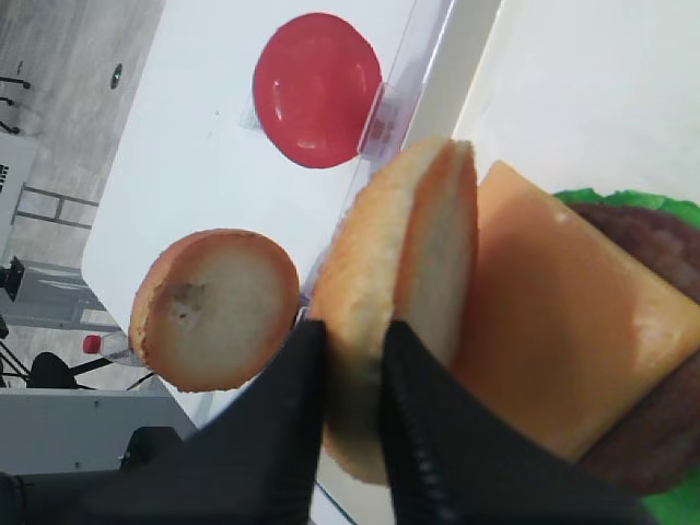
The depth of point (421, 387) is 8.8 cm.
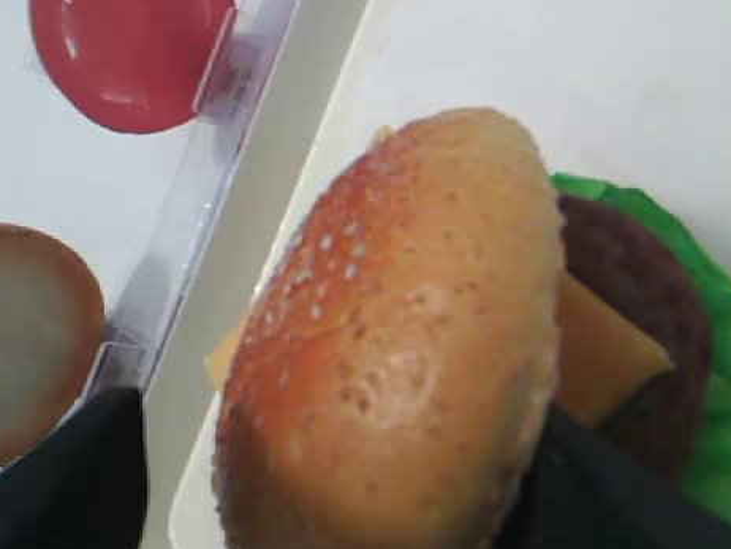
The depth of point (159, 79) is 27.9 cm.
